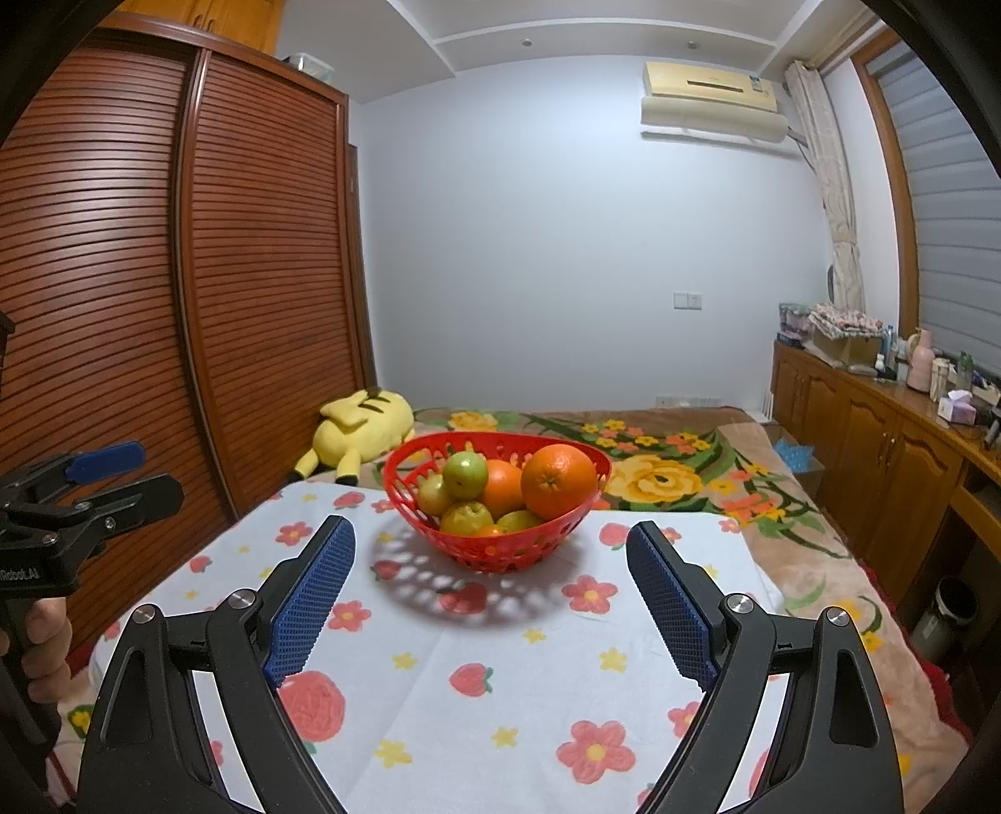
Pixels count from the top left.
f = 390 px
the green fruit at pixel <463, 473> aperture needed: 0.047 meters
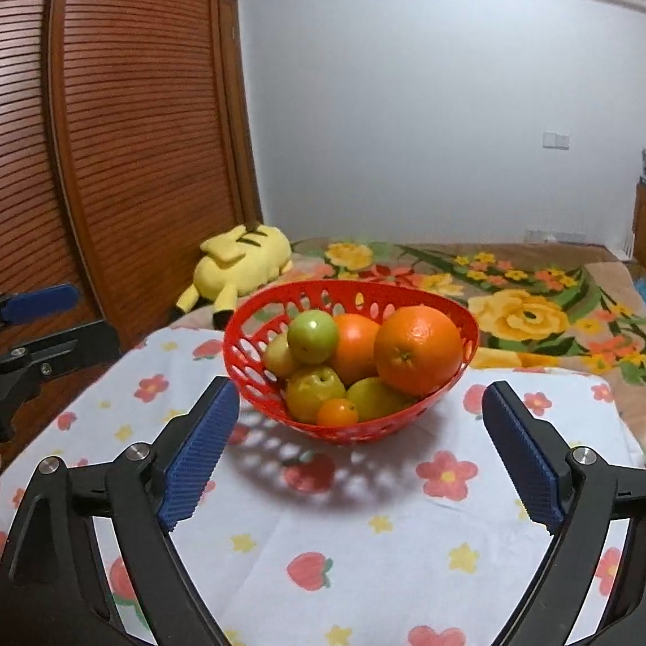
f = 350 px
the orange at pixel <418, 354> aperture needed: 0.071 meters
